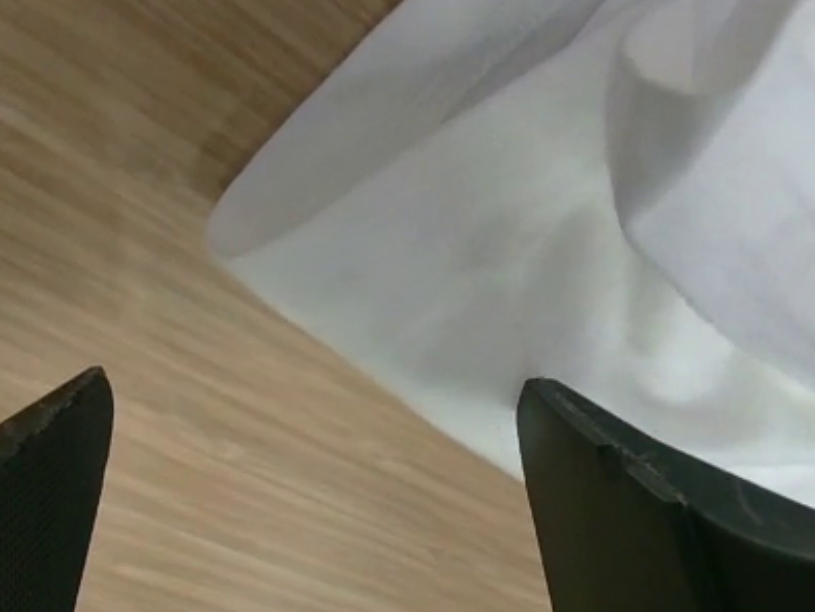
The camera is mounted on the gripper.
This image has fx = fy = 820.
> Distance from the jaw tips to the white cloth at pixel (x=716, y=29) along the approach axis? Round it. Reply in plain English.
About 4 cm, forward only.
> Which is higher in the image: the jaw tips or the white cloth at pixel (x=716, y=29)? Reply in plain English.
In the image, the white cloth at pixel (x=716, y=29) appears higher than the jaw tips.
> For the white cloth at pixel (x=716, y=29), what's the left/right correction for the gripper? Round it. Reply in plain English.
7 cm right.
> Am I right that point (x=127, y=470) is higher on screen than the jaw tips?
No.
